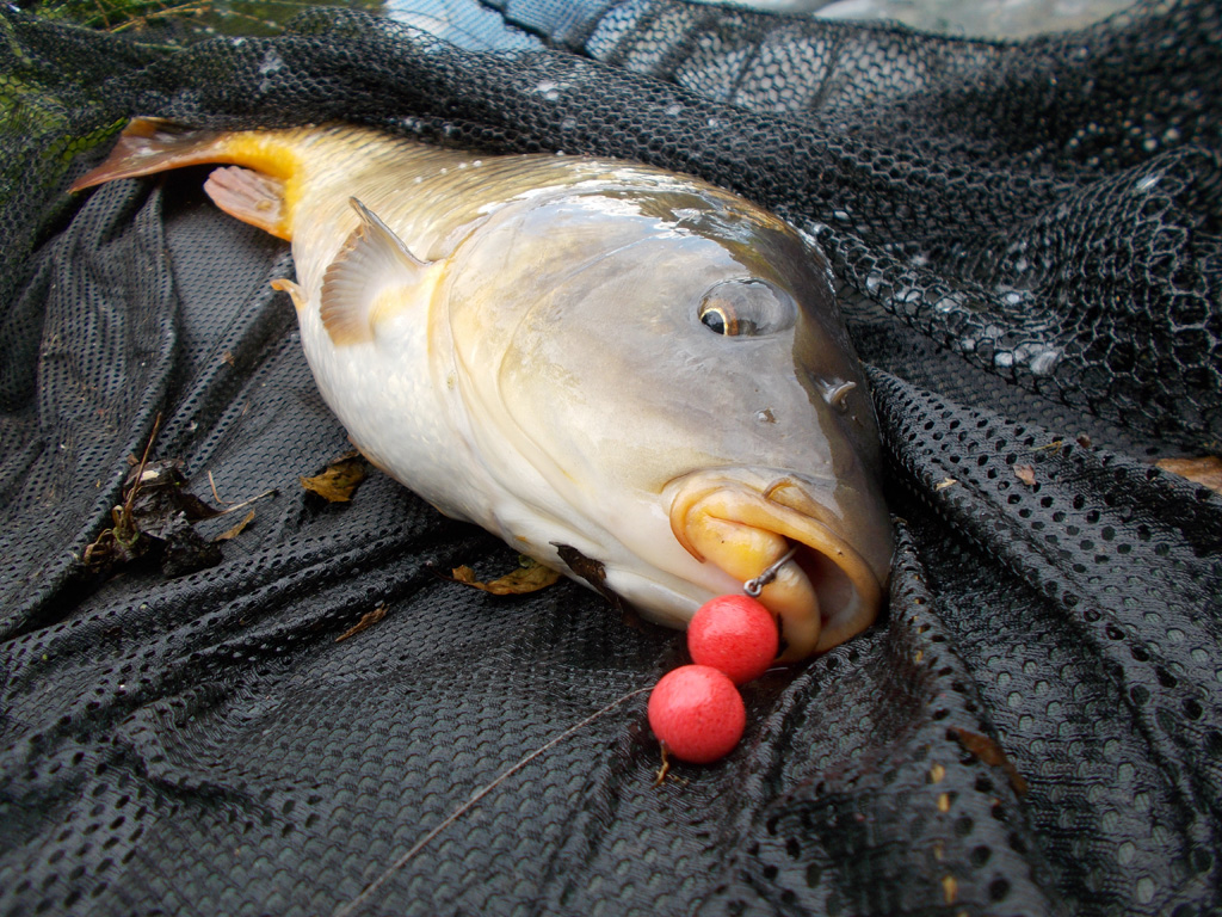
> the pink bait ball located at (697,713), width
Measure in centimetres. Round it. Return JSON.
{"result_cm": 2}
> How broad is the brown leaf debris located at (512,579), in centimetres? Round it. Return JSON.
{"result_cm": 1}
